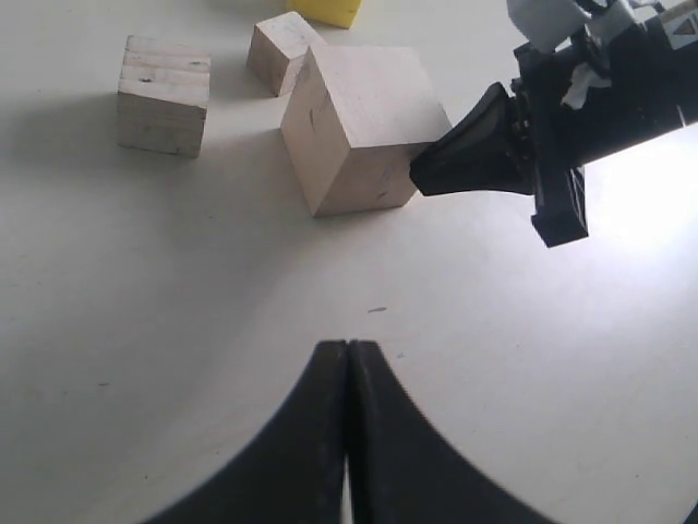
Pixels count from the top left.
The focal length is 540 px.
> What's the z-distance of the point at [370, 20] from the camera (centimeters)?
about 50.1 centimeters
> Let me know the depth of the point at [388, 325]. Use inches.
about 13.7 inches
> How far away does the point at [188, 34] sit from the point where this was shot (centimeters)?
about 41.4 centimeters
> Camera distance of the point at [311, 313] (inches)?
about 13.2 inches
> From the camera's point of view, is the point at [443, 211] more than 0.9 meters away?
no
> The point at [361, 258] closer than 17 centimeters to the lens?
no
